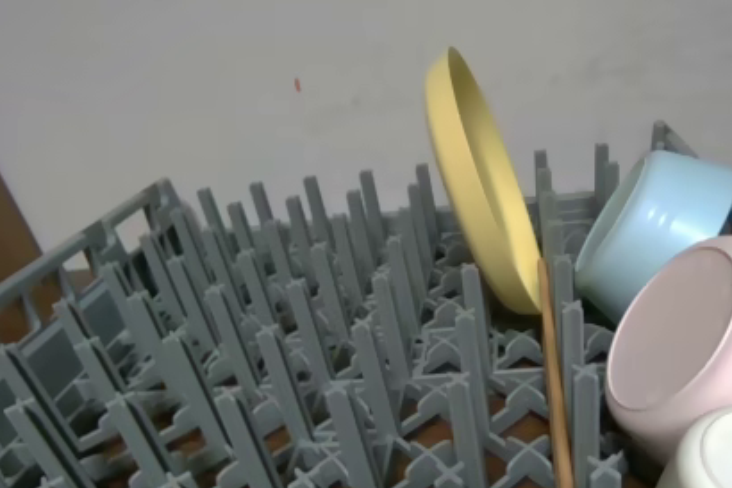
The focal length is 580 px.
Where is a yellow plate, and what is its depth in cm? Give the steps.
Position in the image: (504, 269)
Endpoints: (438, 62), (526, 313)
Span in the image = sqrt((526 - 438)^2 + (313 - 62)^2) = 266 px
True span ≈ 15.4 cm
Distance from the camera = focal length * true span / span in the image = 580 * 15.4 / 266 = 33.6 cm
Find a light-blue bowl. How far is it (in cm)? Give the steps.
Position in the image: (666, 208)
Endpoints: (594, 304), (705, 162)
Span in the image = sqrt((705 - 594)^2 + (304 - 162)^2) = 180 px
True span ≈ 10.2 cm
Distance from the camera = focal length * true span / span in the image = 580 * 10.2 / 180 = 32.9 cm
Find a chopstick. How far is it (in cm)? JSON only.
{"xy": [556, 392], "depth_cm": 29.6}
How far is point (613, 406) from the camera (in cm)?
26.5
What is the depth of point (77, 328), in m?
0.38
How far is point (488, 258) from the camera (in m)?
0.33
